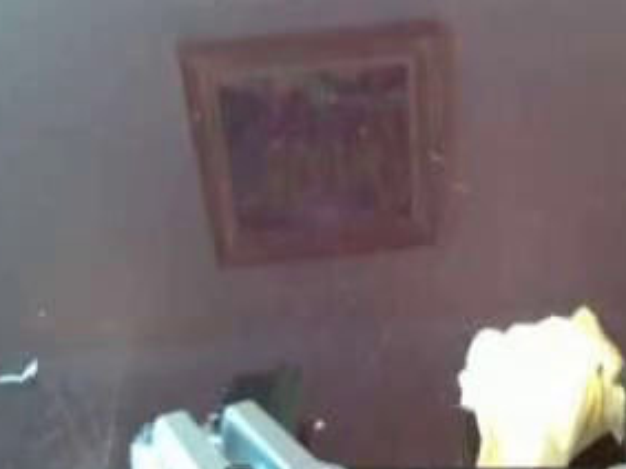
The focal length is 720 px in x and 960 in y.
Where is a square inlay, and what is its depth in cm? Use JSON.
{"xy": [317, 142], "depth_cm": 35.3}
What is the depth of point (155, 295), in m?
0.287
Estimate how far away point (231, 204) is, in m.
0.324
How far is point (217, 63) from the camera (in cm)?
40.3
